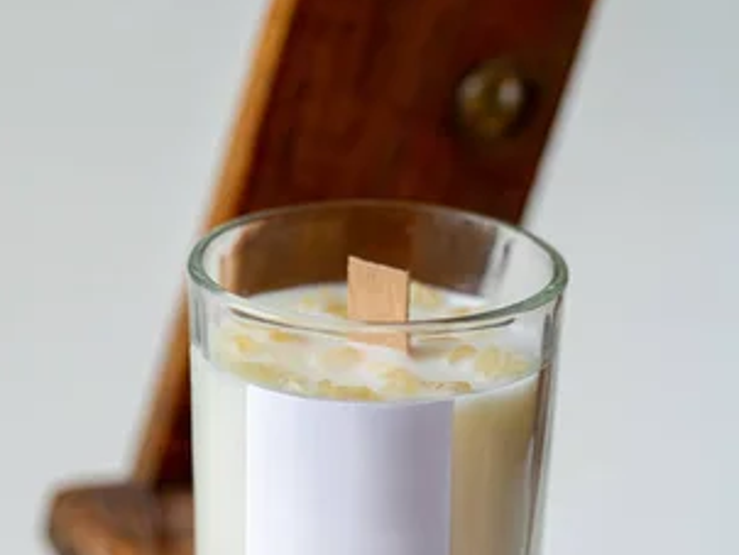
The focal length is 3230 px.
Operator: Judging by the image, how wide do you think the wooden wick is? Measure in centimetres. Format: JSON
Robot: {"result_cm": 1.3}
Operator: How long would the glass rim be if I held it up to a ruler? Measure in centimetres. Format: JSON
Robot: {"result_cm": 7.3}
